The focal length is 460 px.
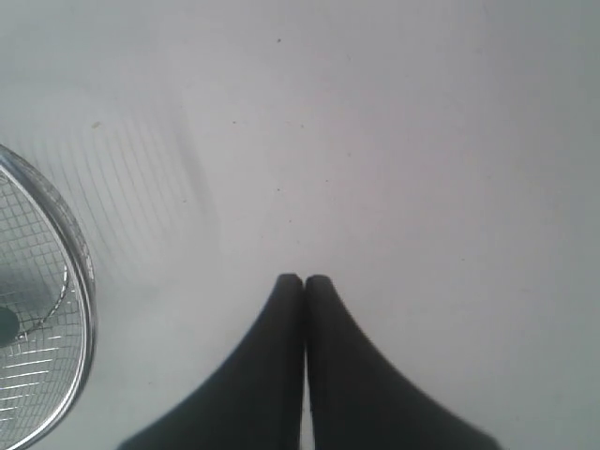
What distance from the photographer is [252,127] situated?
0.793 feet

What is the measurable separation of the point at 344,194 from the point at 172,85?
0.347 ft

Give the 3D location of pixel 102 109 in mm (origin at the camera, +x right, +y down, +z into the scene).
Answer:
(-104, -52, 247)

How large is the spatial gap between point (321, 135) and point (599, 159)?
0.14 m

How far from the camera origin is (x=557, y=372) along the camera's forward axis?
263mm

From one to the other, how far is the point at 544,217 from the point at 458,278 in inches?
2.10

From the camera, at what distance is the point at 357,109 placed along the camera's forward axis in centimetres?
23.4

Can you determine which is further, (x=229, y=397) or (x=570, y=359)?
(x=570, y=359)

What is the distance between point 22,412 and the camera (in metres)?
0.30

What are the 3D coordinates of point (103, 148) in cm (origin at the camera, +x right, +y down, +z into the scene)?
(-10.6, -3.2, 25.3)

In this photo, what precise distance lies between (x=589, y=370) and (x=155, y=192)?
0.26 meters

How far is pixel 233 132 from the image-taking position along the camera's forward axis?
24.4cm

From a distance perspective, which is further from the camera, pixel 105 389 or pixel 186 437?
pixel 105 389

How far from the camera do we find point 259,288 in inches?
10.52

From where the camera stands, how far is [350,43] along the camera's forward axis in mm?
226

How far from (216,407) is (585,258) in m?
0.24

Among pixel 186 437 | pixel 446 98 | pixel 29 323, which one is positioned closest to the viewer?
pixel 186 437

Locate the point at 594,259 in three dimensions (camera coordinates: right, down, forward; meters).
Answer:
(0.154, 0.027, 0.242)

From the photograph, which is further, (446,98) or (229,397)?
(446,98)

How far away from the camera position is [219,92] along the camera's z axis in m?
0.24

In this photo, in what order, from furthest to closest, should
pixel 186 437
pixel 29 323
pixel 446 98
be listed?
pixel 29 323 > pixel 446 98 > pixel 186 437

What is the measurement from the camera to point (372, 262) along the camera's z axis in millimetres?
256
